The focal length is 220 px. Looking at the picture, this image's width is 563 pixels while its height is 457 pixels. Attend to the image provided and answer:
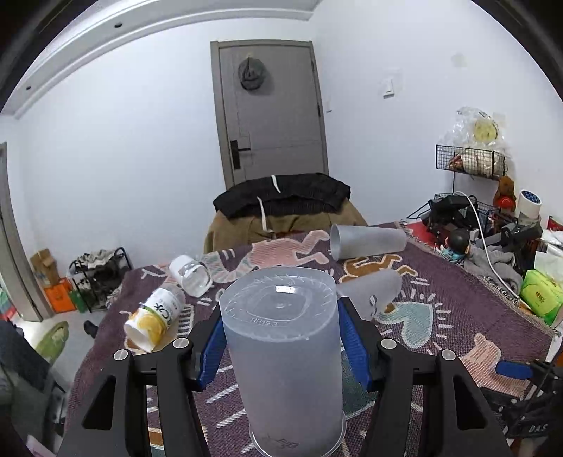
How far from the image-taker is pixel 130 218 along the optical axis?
1500 mm

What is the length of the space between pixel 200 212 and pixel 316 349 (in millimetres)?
1766

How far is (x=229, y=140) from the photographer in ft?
5.02

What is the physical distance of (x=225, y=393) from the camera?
0.728ft

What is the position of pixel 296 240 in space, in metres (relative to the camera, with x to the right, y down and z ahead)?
(0.034, -0.008, 0.560)

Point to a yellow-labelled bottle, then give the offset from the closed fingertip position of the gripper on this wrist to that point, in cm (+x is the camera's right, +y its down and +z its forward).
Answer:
(155, 316), offset (-20.9, 8.3, 16.5)

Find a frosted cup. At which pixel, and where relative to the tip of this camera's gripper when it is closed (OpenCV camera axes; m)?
[285,354], offset (0.001, 0.012, -0.048)

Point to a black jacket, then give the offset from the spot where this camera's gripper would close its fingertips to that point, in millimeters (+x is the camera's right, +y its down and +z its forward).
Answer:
[282,197], offset (-4, -200, 631)

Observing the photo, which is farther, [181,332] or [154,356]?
[181,332]

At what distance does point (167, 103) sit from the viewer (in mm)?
1256

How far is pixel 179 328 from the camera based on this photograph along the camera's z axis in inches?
13.34

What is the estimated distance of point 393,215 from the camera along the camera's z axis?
1169 millimetres

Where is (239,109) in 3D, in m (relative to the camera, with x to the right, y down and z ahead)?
(-0.347, -1.059, 1.449)

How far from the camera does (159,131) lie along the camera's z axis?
1330mm

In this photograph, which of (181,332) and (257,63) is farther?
(257,63)

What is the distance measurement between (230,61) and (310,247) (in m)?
1.72

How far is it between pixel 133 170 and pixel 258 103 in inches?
45.43

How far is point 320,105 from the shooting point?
1596 mm

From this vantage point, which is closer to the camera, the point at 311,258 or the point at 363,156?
the point at 311,258

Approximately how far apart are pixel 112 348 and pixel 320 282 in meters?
0.40

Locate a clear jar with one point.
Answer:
[190, 274]
